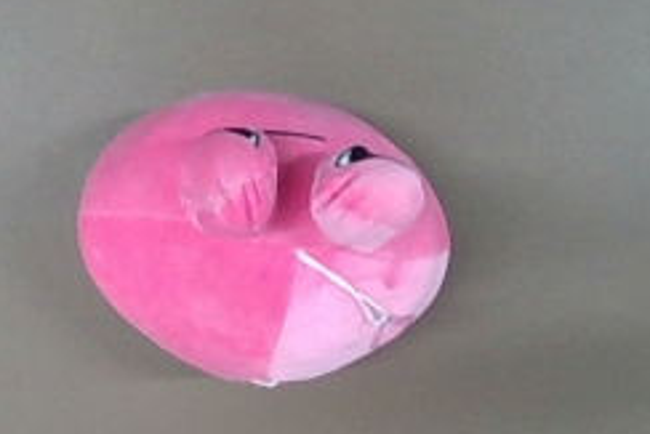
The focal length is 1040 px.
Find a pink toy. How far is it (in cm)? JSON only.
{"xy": [265, 235], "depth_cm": 46.2}
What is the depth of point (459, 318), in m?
0.614
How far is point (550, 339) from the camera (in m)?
0.615
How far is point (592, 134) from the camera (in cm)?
60.6
